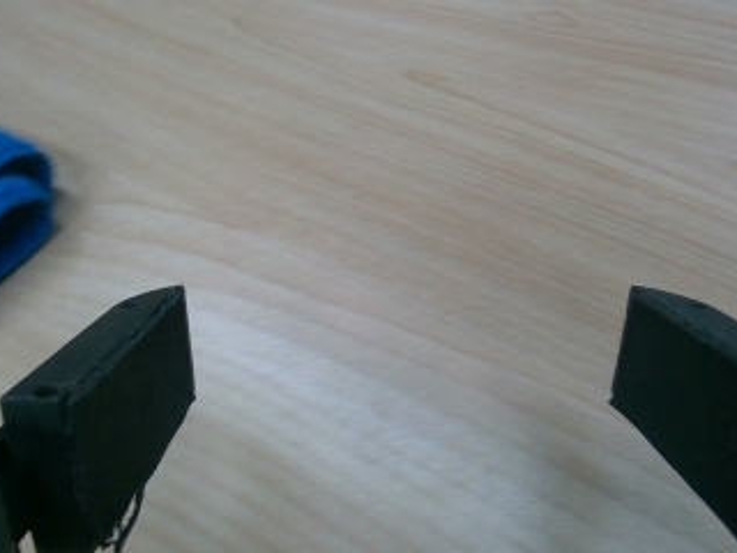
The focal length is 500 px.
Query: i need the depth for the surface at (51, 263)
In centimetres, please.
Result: The surface at (51, 263) sits about 16.0cm away.
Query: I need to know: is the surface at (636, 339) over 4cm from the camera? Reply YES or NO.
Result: YES
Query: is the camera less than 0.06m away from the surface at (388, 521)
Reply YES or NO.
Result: NO
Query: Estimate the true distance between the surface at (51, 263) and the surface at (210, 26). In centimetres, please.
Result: It comes to 13.2cm.
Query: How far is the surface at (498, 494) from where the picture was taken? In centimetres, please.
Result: Depth: 11.5cm.
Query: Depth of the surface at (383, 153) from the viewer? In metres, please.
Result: About 0.175m from the camera.
